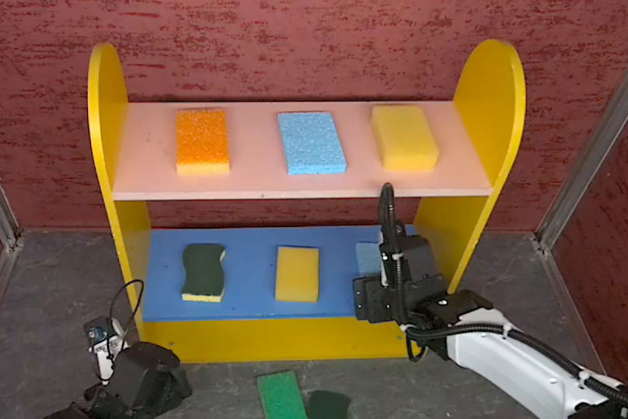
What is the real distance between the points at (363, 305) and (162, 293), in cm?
33.7
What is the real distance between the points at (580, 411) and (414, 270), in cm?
26.4
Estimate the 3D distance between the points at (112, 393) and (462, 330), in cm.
38.4
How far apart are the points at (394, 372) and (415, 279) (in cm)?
36.3
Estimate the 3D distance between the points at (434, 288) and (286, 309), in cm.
28.5
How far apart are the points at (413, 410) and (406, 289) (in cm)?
35.4
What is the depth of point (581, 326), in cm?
115.0
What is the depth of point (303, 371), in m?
1.02
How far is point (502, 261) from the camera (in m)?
1.20
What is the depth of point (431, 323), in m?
0.67
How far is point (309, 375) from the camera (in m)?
1.02
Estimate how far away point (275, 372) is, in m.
1.00
